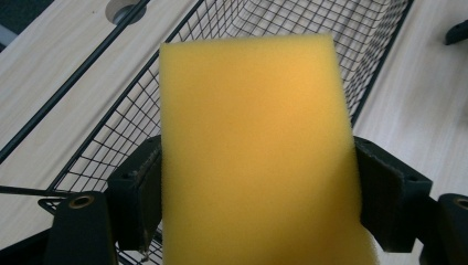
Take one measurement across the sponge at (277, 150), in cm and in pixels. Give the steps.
True size ≈ 6.6 cm
Endpoints: (162, 152), (353, 149)
Size in pixels = √((353 - 162)² + (152 - 149)²) = 191 px
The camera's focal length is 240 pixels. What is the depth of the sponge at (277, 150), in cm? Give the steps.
Depth = focal length · true size / size in pixels = 240 · 6.6 / 191 = 8.3 cm
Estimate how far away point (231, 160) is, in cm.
8.0
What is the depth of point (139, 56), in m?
0.264
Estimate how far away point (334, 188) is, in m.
0.080
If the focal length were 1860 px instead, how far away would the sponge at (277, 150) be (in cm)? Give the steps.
Depth = focal length · true size / size in pixels = 1860 · 6.6 / 191 = 64.3 cm
